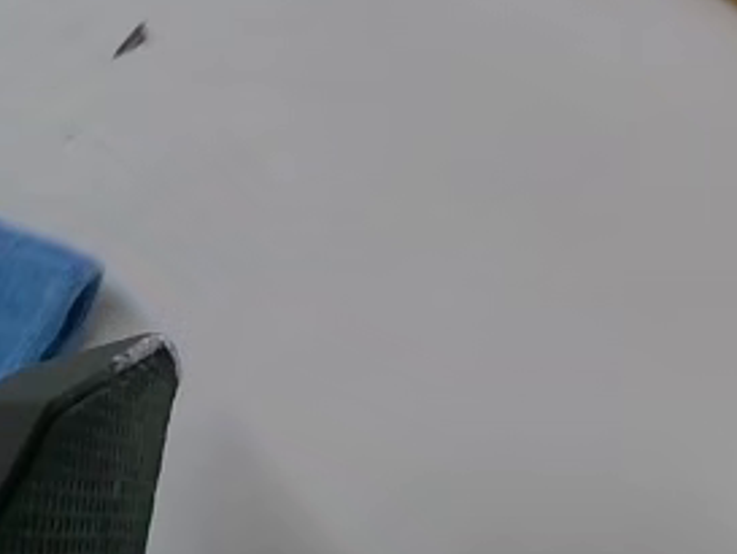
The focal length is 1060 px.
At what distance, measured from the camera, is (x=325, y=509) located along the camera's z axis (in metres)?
0.12

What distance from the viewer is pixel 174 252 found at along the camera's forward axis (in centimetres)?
13.6

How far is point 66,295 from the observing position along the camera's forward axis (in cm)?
13.2

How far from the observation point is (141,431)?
94mm

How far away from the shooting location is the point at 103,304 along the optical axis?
132mm

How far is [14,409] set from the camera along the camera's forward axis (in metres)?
0.08

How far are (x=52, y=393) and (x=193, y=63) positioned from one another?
0.08 m

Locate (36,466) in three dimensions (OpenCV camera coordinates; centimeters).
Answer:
(-2.2, 1.3, 7.2)

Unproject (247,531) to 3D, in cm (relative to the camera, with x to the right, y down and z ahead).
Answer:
(-1.3, 2.8, 11.6)

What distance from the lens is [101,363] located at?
9.0cm

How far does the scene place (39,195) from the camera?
14.1 cm

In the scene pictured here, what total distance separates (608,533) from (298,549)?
0.112 ft

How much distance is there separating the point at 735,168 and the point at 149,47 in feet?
0.28

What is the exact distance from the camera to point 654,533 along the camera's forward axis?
4.56 inches

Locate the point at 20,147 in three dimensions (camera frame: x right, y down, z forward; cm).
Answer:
(-4.7, -1.7, 14.5)
